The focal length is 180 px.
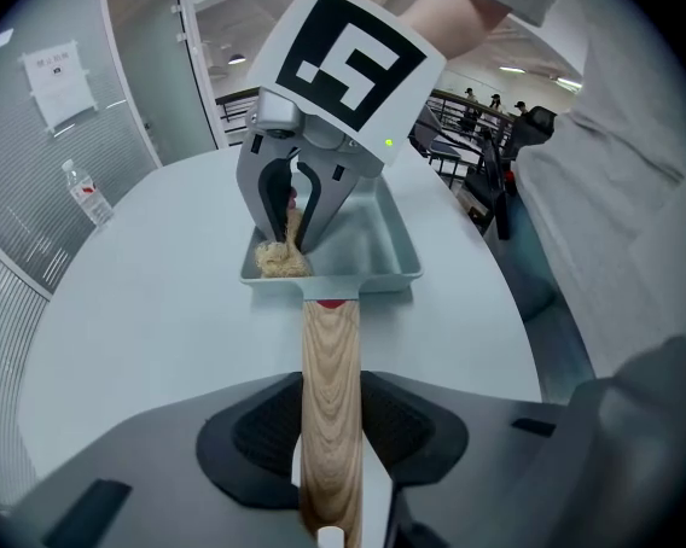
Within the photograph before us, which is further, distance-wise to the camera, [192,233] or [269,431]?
[192,233]

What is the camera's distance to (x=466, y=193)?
5.233ft

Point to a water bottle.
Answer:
[85,193]

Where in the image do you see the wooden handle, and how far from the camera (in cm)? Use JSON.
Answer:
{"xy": [331, 374], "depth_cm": 9.7}

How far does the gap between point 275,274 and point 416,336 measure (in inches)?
5.68

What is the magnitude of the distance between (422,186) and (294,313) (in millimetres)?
312

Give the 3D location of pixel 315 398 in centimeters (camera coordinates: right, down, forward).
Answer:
(-1.5, 7.1, 8.9)

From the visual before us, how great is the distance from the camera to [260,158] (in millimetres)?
118

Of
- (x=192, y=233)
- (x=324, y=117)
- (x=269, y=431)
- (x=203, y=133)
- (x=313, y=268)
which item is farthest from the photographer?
(x=203, y=133)

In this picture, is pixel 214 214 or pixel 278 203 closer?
pixel 278 203

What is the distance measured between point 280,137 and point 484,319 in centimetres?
24.3

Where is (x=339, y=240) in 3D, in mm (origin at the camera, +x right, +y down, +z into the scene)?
(-3, -40, 216)

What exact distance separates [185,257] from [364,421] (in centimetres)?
27.3

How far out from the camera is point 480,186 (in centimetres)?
115.1

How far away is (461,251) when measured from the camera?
22.1 centimetres

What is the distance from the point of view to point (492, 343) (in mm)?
150

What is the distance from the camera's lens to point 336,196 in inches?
5.70

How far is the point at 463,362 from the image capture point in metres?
0.140

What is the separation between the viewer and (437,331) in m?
0.158
